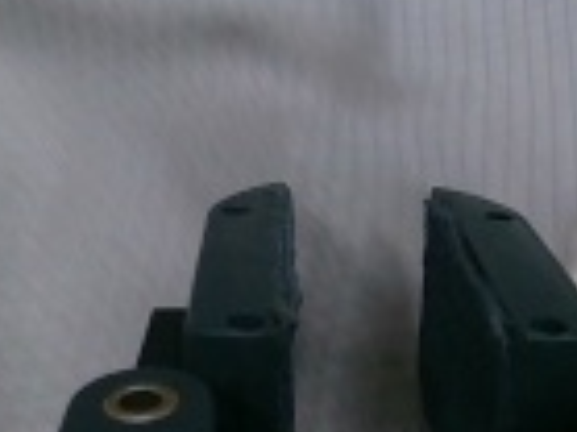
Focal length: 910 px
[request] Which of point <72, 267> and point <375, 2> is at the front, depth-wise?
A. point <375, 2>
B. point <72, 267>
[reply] B. point <72, 267>
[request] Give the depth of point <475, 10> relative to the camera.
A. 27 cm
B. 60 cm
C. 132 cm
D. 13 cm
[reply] D. 13 cm
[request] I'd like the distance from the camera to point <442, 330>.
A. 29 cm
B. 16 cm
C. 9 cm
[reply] C. 9 cm
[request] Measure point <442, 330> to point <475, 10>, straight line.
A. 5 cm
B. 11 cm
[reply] A. 5 cm
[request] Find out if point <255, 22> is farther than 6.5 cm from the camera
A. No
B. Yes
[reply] B. Yes
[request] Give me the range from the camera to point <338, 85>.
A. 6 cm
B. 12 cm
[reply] B. 12 cm
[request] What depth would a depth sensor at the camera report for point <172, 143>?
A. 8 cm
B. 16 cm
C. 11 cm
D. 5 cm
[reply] C. 11 cm
